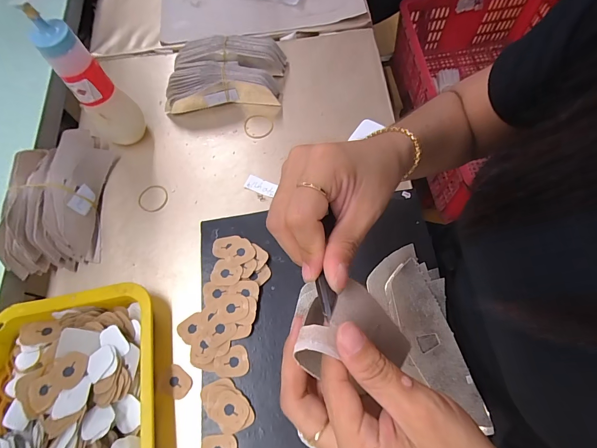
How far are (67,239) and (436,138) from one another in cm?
46.6

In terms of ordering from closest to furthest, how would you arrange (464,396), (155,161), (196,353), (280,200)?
(280,200) < (464,396) < (196,353) < (155,161)

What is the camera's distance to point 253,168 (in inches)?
20.09

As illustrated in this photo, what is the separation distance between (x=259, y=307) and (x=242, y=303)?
22mm

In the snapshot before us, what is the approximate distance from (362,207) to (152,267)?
35.9 cm

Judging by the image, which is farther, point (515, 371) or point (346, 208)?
point (515, 371)

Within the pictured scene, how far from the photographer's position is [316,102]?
1.854 feet

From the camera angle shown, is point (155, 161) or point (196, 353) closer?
point (196, 353)

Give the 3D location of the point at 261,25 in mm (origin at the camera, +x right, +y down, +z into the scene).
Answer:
(-69, -371, 626)

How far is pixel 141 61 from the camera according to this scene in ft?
1.992

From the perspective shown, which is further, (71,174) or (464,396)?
(71,174)

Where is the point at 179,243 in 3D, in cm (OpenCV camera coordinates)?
(-17.0, 2.9, 46.8)

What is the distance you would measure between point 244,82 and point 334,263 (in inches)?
16.81

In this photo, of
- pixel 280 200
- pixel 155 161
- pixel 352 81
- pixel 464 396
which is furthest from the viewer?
pixel 352 81

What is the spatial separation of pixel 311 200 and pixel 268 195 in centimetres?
31.6

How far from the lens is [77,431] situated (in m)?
0.338

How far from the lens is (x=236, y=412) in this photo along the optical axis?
0.352 m

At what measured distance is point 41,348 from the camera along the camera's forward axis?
1.310ft

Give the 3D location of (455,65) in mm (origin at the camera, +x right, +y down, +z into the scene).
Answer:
(486, -490, 1016)

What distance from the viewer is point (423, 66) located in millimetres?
791

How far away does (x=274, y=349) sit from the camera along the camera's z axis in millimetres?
382

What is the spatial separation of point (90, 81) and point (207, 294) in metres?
0.314

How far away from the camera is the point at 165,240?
1.547ft
